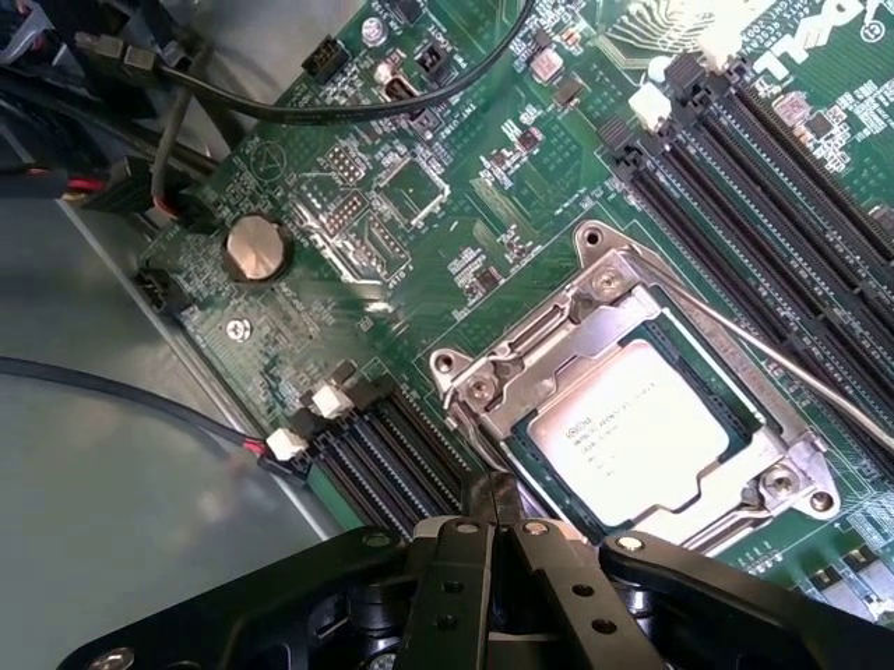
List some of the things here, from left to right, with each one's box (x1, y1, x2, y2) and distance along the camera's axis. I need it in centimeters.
- black cable: [0, 67, 218, 181], 18.6 cm
- green motherboard: [144, 0, 894, 618], 16.3 cm
- black cable: [156, 0, 536, 126], 14.0 cm
- silver screw: [225, 318, 253, 343], 18.2 cm
- silver screw: [362, 17, 388, 47], 16.0 cm
- silver screw: [363, 533, 391, 549], 10.2 cm
- silver CPU processor: [429, 221, 841, 556], 15.0 cm
- silver screw: [469, 377, 496, 402], 16.0 cm
- silver screw: [592, 268, 624, 300], 14.9 cm
- silver screw: [616, 536, 644, 553], 10.2 cm
- black RAM slot: [693, 117, 894, 353], 14.0 cm
- black RAM slot: [721, 91, 894, 289], 13.7 cm
- silver screw: [764, 466, 798, 500], 14.4 cm
- silver screw: [810, 491, 834, 512], 14.8 cm

